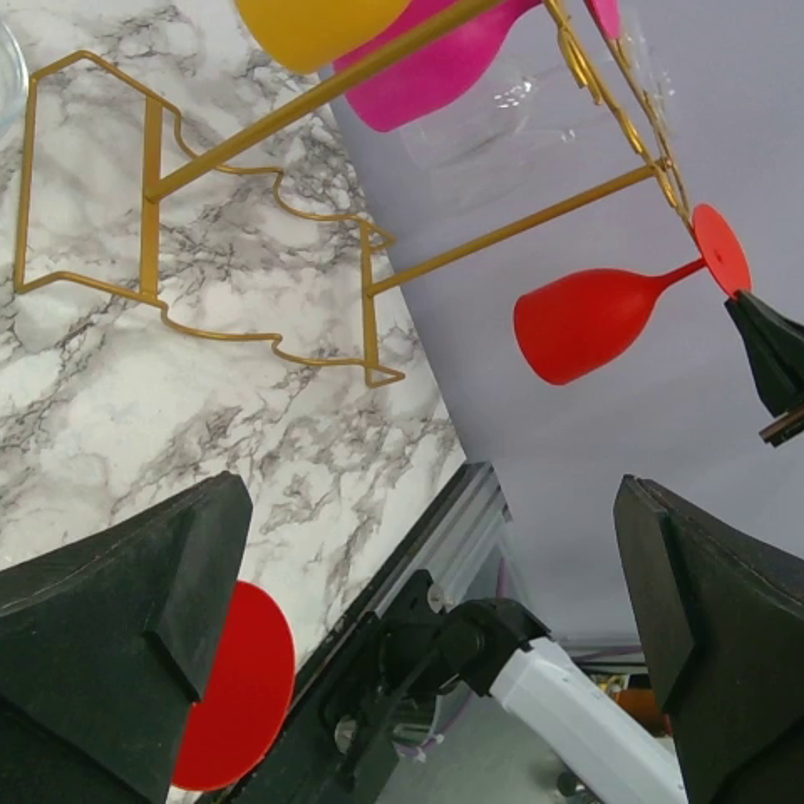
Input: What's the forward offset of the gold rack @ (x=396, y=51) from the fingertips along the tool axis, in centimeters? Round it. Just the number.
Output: 28
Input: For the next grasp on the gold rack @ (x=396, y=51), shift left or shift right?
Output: left
